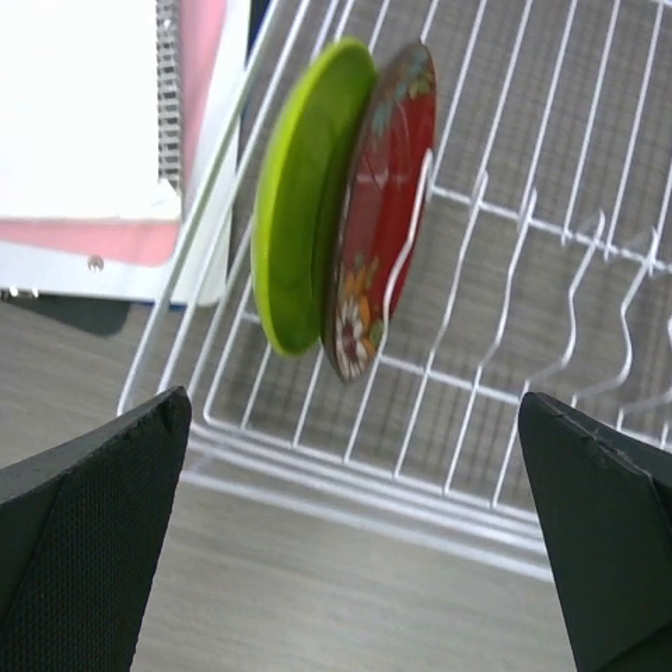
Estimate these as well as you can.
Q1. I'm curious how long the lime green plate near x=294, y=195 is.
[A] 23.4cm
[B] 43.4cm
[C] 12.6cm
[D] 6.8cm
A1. [C]

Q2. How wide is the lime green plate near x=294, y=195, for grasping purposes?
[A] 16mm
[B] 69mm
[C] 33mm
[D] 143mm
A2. [C]

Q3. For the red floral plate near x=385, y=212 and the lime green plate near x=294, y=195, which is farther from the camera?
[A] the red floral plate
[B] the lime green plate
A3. [A]

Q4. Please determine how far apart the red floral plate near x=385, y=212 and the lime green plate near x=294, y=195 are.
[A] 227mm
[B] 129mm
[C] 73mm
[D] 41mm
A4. [C]

